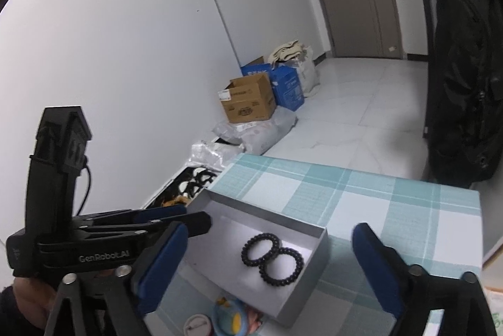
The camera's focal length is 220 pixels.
Does the box located at (248, 99) stretch wider than 0.5 feet? Yes or no?
Answer: yes
From the camera, how far is the blue shoebox located at (285, 82)?
Answer: 4.2 feet
distance from camera to the box located at (248, 99)?
Answer: 3.7 feet
Estimate the real-world distance between the blue shoebox located at (285, 82) and the box located at (248, 99).
Answer: 1.0 feet
